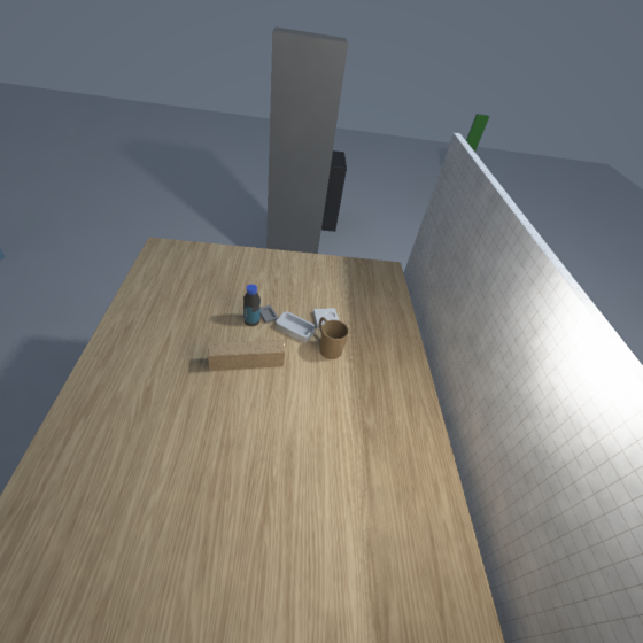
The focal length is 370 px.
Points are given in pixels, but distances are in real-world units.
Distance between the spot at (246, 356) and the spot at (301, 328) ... 217 mm
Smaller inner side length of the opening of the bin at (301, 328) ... 49 mm
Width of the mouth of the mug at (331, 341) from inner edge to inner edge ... 69 mm
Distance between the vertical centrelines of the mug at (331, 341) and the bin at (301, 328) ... 128 mm
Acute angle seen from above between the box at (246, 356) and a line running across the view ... 10°
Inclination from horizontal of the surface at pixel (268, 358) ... 89°
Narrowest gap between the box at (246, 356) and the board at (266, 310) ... 121 mm
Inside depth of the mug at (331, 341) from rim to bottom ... 85 mm
